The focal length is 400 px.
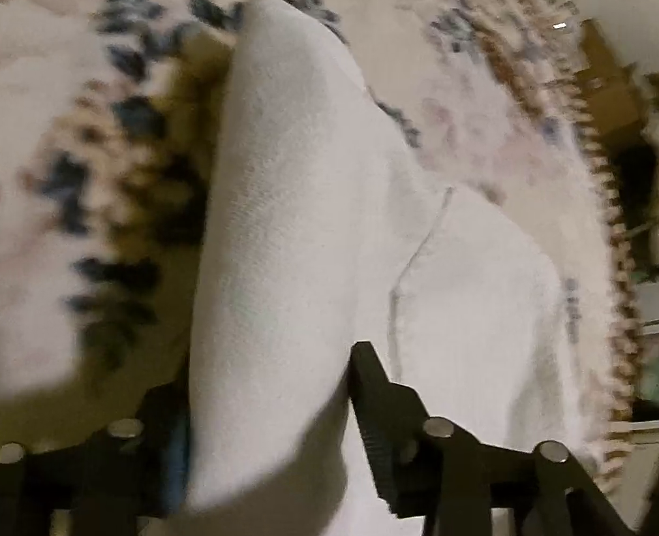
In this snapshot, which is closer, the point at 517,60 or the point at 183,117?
the point at 183,117

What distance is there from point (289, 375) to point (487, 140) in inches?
11.45

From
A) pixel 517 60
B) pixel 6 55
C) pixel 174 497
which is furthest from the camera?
pixel 517 60

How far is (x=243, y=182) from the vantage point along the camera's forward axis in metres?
0.109

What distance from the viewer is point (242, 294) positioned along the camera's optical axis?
0.321 ft

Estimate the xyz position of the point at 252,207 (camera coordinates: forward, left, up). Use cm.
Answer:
(10.7, 2.1, 1.6)

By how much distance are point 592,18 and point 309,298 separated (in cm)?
218.3

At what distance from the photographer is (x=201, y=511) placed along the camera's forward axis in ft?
0.263

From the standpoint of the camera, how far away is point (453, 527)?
5.4 centimetres

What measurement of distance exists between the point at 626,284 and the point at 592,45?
1.600m

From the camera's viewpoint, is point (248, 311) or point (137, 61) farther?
point (137, 61)

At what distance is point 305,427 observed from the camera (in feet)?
0.320

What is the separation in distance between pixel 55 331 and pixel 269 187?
3.38 inches

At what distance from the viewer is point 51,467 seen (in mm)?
60

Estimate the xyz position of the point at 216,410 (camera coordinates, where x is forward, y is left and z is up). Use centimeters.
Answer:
(8.7, 2.6, -3.4)

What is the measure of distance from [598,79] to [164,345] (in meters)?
1.910

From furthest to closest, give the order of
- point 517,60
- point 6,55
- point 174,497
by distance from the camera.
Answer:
point 517,60 > point 6,55 > point 174,497

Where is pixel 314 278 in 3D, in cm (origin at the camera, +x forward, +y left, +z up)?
(10.8, 0.4, -0.3)

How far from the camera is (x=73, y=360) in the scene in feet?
0.362

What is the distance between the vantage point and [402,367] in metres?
0.167

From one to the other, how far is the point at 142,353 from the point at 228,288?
0.052m

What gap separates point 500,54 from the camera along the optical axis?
1.354 ft

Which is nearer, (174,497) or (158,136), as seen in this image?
(174,497)
